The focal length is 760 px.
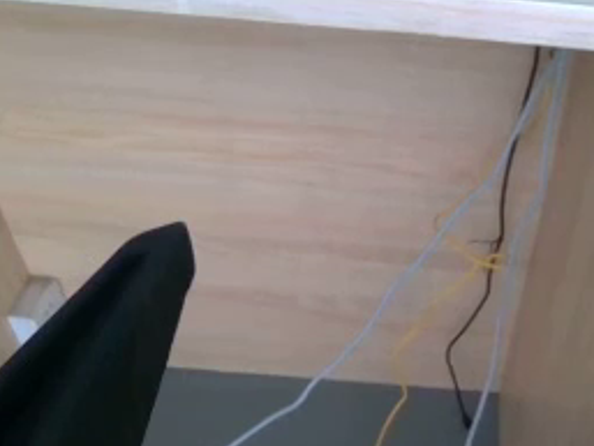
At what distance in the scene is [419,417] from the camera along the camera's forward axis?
1.175 meters

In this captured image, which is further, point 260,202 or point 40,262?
point 40,262

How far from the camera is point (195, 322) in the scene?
1.233 m

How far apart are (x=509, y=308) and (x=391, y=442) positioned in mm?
285

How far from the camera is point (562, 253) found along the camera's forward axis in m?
0.765

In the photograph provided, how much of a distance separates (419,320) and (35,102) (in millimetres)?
583

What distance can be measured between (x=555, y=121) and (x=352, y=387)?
595mm

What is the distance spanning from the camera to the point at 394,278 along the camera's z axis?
42.64 inches

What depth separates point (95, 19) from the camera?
35.77 inches

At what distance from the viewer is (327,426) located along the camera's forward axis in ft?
3.901

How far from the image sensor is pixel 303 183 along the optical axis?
1.001 m

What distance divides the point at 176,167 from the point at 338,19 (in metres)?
0.747

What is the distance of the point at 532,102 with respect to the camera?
821mm

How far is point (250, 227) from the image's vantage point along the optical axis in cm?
107.0

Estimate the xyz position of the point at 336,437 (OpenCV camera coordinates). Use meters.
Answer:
(0.063, 0.338, 1.175)

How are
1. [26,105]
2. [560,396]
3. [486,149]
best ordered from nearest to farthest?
1. [560,396]
2. [486,149]
3. [26,105]

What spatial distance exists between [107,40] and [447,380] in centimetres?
70.8

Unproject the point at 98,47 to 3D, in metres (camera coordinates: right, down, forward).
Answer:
(-0.218, -0.195, 0.927)

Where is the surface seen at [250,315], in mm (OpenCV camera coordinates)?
(-67, 145, 1194)

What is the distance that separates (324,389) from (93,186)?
47.1cm

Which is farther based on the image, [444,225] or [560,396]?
[444,225]

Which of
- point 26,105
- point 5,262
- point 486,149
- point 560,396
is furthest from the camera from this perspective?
point 5,262

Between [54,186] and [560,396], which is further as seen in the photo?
[54,186]
